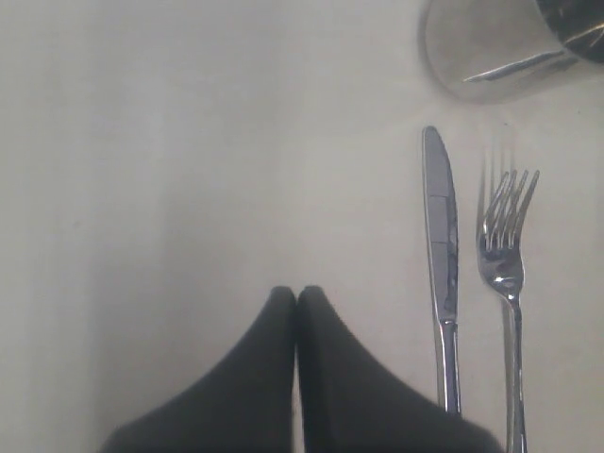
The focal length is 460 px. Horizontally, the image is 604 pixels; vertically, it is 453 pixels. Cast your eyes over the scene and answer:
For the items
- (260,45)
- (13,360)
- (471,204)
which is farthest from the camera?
(471,204)

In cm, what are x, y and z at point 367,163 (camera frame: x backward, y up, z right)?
(-23.6, 2.1, 3.4)

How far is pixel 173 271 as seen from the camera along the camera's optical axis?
210 millimetres

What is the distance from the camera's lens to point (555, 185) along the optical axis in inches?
10.45

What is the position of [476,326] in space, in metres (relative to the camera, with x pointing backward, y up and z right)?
(-0.250, -0.065, 0.094)

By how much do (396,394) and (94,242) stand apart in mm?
171

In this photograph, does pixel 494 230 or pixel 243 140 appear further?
pixel 494 230

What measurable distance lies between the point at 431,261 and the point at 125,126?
16.4 cm

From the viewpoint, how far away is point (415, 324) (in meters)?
0.241

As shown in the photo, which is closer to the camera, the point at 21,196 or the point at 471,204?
the point at 21,196

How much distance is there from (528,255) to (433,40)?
12.8 centimetres

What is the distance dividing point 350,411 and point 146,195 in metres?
0.168

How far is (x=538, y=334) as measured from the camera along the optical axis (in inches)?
10.26

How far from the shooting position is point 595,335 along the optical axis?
27.1 centimetres

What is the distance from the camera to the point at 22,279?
0.195 m

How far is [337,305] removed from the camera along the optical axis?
230mm

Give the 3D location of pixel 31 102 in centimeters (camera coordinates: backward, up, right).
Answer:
(-19.8, 4.4, -11.3)

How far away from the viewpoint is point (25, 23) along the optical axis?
19.9 cm

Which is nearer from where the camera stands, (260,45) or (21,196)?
(21,196)

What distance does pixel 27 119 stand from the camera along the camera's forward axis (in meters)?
0.198

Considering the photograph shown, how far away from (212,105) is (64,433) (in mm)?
155

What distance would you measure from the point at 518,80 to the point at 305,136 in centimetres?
10.1

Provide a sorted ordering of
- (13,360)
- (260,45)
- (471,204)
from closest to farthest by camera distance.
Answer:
(13,360)
(260,45)
(471,204)
